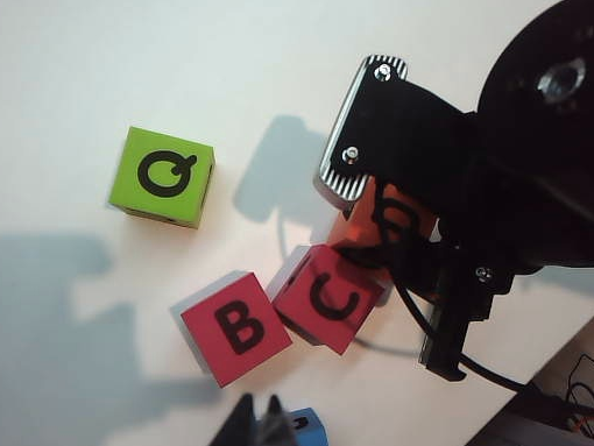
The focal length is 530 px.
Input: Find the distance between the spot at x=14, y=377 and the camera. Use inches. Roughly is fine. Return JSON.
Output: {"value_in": 14}
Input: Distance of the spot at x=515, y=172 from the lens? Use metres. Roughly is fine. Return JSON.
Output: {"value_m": 0.16}
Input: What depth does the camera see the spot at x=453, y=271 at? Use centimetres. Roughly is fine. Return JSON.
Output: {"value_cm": 25}
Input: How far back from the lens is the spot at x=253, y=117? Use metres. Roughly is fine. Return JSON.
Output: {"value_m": 0.39}
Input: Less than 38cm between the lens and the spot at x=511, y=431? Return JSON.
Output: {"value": false}
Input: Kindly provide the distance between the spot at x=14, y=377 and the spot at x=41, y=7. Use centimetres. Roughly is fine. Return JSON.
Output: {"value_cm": 25}
